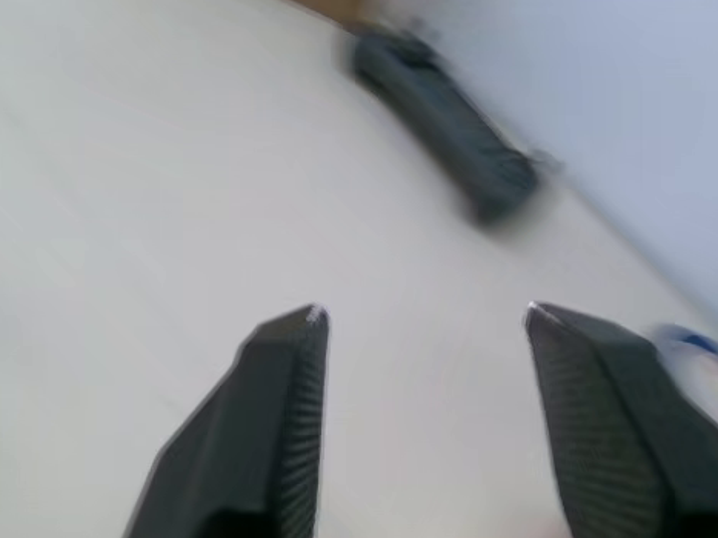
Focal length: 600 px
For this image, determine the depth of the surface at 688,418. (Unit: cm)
around 6.4 centimeters
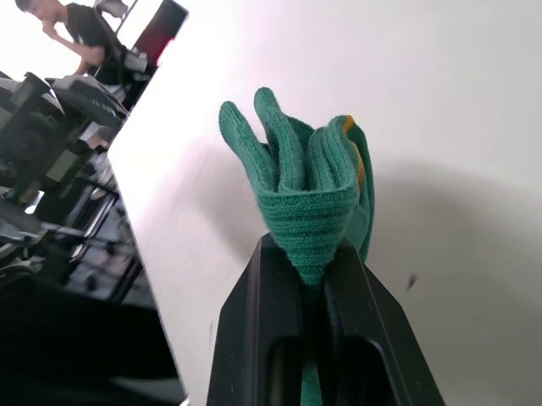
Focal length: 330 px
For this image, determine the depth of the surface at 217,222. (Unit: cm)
around 28.9 centimeters
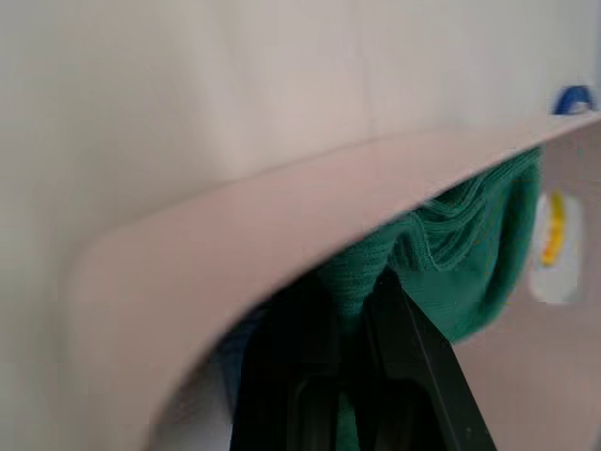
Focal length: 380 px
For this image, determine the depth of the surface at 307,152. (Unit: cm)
around 15.9 centimeters
